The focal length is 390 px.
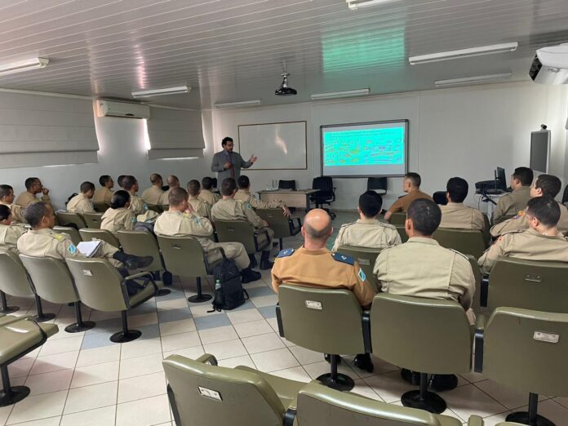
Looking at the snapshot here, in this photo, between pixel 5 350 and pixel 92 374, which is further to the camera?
pixel 92 374

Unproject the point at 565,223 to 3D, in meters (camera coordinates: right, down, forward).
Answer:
(2.50, 0.09, 3.43)

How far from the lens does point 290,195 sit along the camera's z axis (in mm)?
8086

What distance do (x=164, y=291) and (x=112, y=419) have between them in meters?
2.24

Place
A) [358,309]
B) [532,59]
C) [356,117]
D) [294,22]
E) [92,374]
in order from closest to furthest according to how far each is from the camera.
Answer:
1. [358,309]
2. [92,374]
3. [294,22]
4. [532,59]
5. [356,117]

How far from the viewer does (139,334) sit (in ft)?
11.4

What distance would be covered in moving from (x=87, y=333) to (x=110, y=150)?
5.46 meters

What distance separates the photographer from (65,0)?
2814 mm

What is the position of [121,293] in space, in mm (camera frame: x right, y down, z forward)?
(-1294, 639, 3061)

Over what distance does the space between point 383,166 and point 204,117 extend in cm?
505

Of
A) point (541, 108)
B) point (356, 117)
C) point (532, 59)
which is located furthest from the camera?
point (356, 117)

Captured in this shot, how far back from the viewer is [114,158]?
816 centimetres

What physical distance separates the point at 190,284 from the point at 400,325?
3.33 metres

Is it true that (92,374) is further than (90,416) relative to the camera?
Yes

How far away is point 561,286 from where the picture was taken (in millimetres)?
2289

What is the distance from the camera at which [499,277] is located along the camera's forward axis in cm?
249

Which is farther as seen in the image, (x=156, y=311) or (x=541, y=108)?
(x=541, y=108)

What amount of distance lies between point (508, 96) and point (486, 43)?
12.7 feet

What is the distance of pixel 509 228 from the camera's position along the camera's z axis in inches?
131

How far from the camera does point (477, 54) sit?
4.77 metres

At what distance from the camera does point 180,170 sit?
9.95m

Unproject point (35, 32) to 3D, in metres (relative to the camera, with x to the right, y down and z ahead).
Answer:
(-2.28, -1.66, 3.53)

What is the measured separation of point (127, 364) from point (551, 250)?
309cm
